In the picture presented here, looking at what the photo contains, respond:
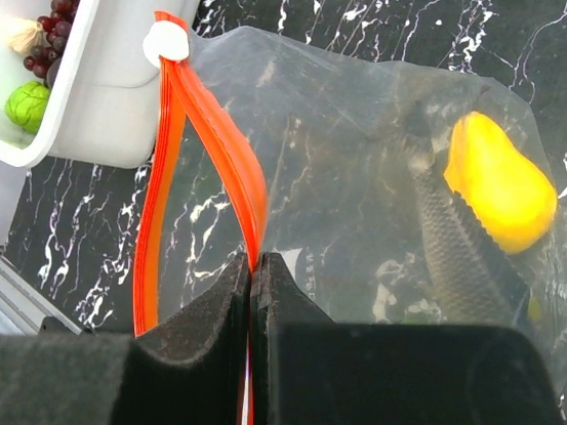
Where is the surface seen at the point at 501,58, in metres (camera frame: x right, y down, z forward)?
(0.165, -0.116, 0.335)

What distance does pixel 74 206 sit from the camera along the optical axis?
589mm

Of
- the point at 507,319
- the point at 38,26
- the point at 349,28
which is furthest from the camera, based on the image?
the point at 38,26

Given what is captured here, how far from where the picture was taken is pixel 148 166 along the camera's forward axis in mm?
525

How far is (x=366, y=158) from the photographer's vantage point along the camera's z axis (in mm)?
385

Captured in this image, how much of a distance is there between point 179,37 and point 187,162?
336mm

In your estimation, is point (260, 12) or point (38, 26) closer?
point (260, 12)

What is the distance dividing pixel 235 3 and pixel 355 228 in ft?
0.945

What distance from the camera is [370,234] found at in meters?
0.377

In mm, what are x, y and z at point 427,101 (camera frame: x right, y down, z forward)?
(116, -90, 359)

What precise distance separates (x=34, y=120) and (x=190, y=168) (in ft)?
0.853

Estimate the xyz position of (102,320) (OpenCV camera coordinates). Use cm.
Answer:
(-22.2, 13.2, 54.0)

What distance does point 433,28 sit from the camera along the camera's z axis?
36.6 cm

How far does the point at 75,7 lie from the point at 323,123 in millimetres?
414

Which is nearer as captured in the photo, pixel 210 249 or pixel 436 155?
pixel 436 155

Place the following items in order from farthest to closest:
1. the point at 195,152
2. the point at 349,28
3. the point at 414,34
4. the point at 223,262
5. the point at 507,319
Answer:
the point at 195,152, the point at 223,262, the point at 349,28, the point at 414,34, the point at 507,319

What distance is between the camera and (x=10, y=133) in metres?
0.575

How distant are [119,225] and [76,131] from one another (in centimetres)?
14.3

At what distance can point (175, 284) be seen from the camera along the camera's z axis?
18.75 inches

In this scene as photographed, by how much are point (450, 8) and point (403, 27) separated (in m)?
0.039

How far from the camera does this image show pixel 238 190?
13.4 cm

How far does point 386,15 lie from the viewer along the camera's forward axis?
390mm

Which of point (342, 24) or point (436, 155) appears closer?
point (436, 155)
